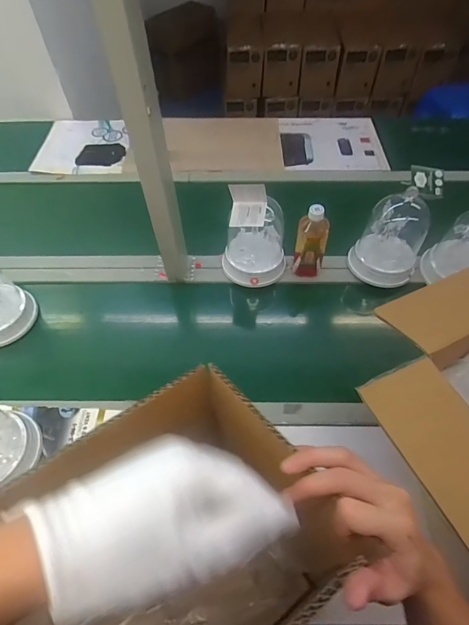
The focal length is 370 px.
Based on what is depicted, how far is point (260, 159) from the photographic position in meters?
1.165

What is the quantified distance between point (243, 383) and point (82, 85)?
111.8cm

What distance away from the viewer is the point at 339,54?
2.205 m

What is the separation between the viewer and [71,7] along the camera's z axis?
113.0 cm

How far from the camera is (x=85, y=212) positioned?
118.6cm

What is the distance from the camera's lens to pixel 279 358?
106.2cm

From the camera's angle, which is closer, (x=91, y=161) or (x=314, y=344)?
(x=314, y=344)

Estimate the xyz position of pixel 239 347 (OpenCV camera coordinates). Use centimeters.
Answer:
(1.4, 10.2, 106.2)

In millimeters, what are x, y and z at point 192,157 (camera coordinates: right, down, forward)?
(-131, -478, 1151)

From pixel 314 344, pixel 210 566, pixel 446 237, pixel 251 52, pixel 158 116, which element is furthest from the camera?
pixel 251 52

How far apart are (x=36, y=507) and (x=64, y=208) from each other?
3.803 ft

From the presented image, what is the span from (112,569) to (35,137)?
55.74 inches

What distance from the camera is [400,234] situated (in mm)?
870

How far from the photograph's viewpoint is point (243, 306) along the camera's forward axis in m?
1.022

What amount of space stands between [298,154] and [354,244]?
43.8 centimetres

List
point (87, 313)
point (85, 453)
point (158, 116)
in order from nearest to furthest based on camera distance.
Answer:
point (85, 453) → point (158, 116) → point (87, 313)

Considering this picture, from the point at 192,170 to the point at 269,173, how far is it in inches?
9.19

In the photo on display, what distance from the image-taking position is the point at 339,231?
3.111ft

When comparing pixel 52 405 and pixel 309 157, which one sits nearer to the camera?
pixel 52 405

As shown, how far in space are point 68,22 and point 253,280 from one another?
1026 millimetres

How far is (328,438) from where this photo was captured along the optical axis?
0.655 metres

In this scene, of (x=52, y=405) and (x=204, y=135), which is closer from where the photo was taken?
(x=52, y=405)

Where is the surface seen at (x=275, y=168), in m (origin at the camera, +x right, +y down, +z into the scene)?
(0.127, -0.439, 1.137)
